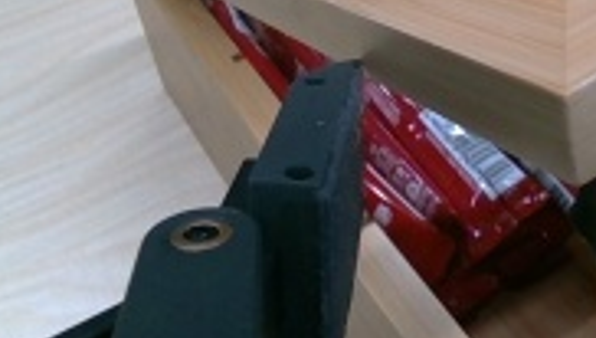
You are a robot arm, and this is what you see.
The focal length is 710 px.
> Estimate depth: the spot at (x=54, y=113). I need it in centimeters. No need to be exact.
32 cm
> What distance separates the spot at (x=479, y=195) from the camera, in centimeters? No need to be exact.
19 cm
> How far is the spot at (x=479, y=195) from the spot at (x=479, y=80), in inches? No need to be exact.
4 in
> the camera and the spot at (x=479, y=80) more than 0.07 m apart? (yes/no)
yes
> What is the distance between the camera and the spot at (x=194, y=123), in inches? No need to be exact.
11 in
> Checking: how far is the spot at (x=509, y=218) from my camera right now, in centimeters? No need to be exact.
19 cm
